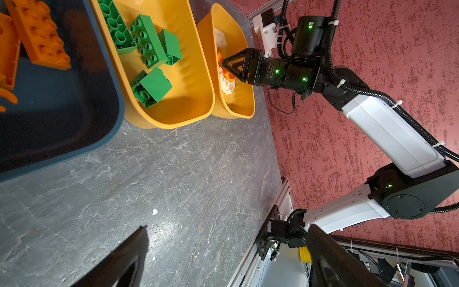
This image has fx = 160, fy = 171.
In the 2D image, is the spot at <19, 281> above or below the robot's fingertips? The spot at <19, 281> appears below the robot's fingertips in the 2D image.
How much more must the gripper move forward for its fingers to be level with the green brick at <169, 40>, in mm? 262 mm in the pointing direction.
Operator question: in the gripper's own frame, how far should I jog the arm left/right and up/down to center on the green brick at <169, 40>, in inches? You'd move 3.9 in to the left and 4.3 in up.
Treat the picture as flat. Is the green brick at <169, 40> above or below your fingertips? The green brick at <169, 40> appears above the fingertips in the picture.
